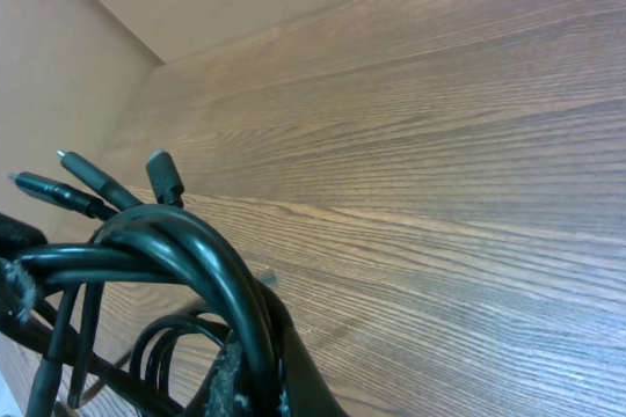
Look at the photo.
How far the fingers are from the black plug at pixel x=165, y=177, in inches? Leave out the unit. 3.0
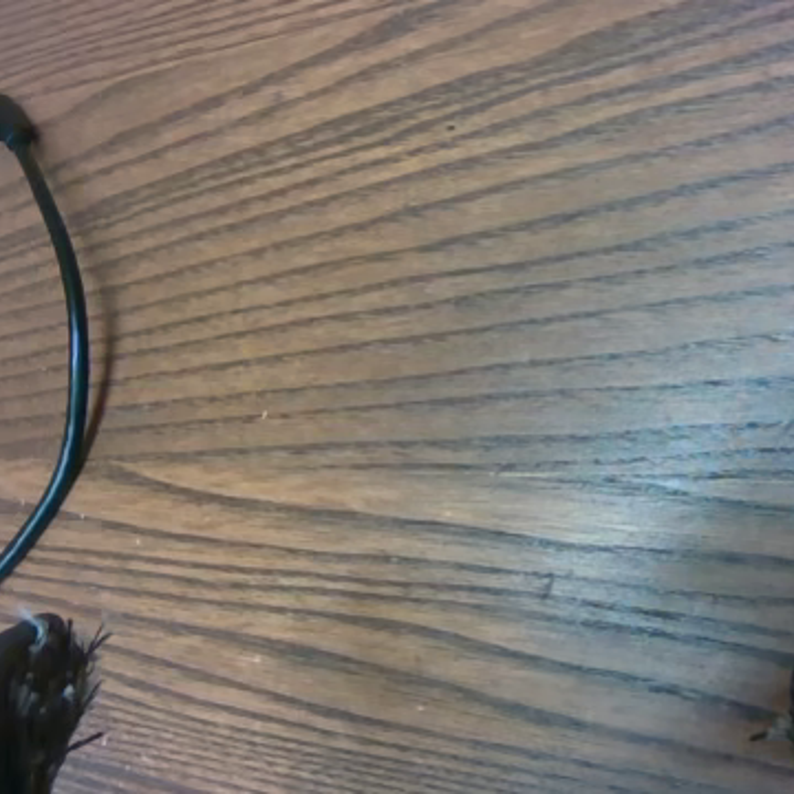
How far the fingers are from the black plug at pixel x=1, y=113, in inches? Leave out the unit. 9.4
